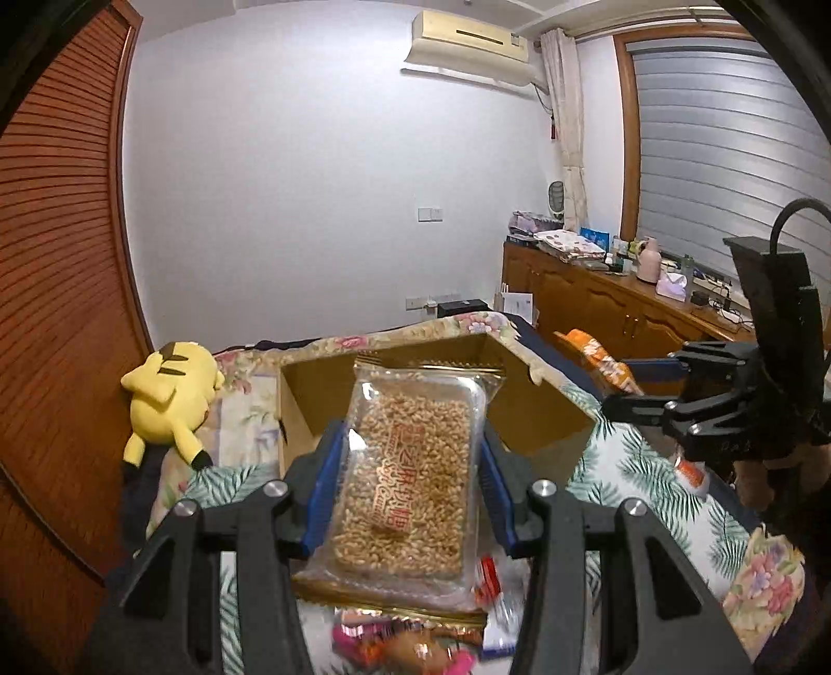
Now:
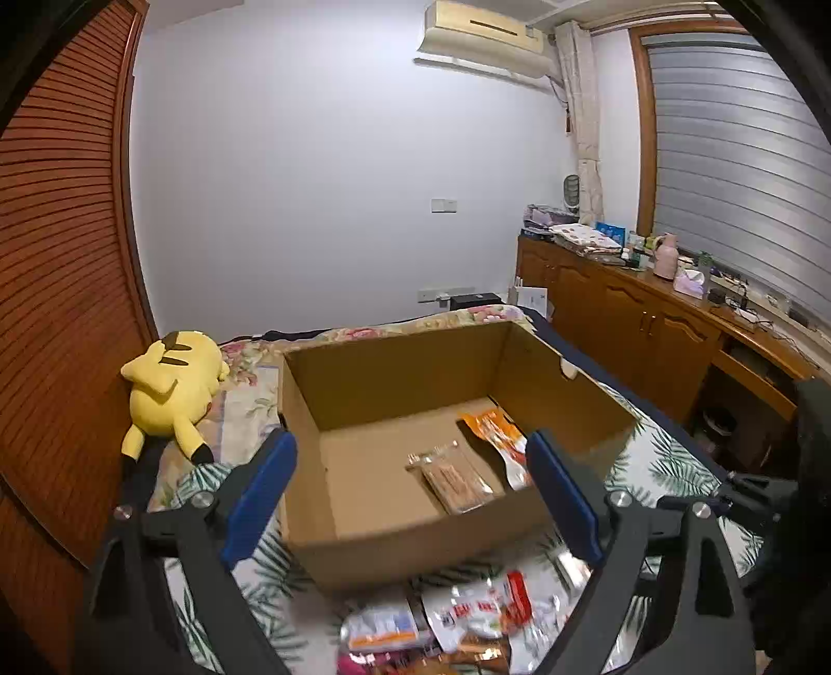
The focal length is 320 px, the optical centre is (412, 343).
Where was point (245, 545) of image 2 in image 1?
on the gripper
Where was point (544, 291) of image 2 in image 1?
[529, 297]
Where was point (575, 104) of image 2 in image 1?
[559, 111]
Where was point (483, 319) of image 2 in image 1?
[468, 326]
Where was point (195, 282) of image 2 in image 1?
[188, 292]
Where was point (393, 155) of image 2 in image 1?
[380, 165]
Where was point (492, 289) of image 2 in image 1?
[478, 295]
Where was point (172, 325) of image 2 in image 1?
[166, 335]
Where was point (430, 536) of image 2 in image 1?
hidden
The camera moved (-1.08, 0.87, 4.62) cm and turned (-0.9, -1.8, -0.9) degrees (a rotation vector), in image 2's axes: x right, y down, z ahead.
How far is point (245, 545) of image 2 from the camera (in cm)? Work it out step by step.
In image 1: it moves with the camera, so can't triangulate
Depth by eye ≈ 6.6 cm
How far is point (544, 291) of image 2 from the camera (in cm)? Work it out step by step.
In image 1: (529, 297)
Lens distortion: too large to triangulate
Depth by eye ≈ 198.5 cm
